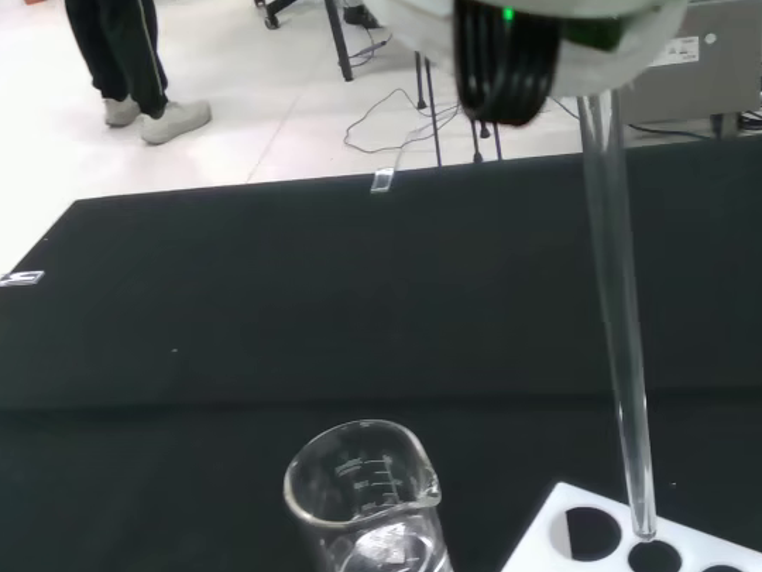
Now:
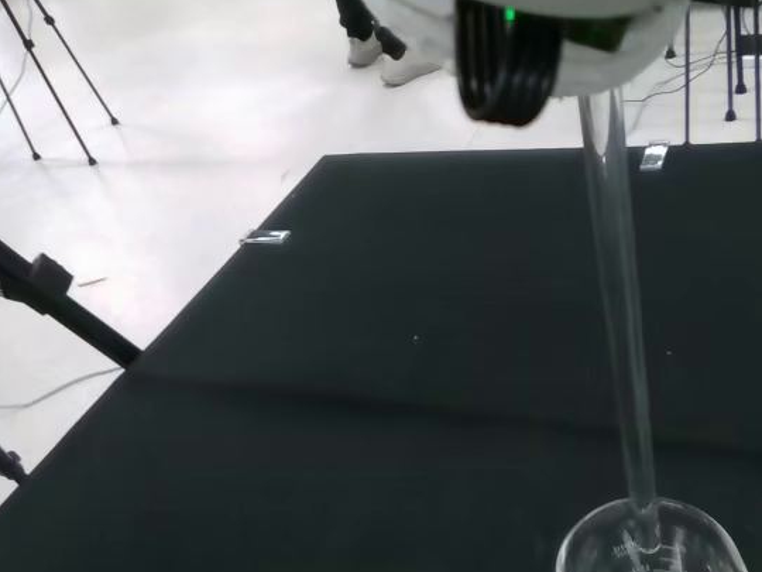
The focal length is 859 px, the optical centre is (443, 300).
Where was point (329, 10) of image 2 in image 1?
[82, 74]
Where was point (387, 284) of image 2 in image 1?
[145, 308]
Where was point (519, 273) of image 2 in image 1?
[269, 285]
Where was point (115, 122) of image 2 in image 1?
out of view
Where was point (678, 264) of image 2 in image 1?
[403, 265]
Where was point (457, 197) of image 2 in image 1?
[210, 226]
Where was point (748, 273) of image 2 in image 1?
[458, 266]
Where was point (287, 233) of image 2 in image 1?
[41, 273]
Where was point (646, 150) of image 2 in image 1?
[376, 175]
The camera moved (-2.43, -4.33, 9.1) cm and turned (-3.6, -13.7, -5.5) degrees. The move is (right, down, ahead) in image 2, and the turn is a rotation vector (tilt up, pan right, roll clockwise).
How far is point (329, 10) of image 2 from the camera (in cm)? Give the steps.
Match in image 1: (82, 74)
Lens distortion: small
Without the rotation = (82, 74) rotated by (3.6, 13.7, 5.5) degrees = (325, 9)
Parallax in x = 325 - 329 = -4 px, too small to triangulate
Depth ≈ 371.6 cm
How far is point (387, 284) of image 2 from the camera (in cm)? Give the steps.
Match in image 1: (145, 308)
Lens distortion: small
Without the rotation = (145, 308) rotated by (3.6, 13.7, 5.5) degrees = (364, 237)
Parallax in y = 237 - 284 = -47 px
Pixels from centre = 237 - 300 = -63 px
Depth = (focal length × move down - pixels from centre × move ahead) / parallax = (859 × (-4.33) - (-63) × 9.1) / (-47) = (-3719.47 - (-573.3)) / (-47) = -3146.17 / (-47) = 66.9 cm
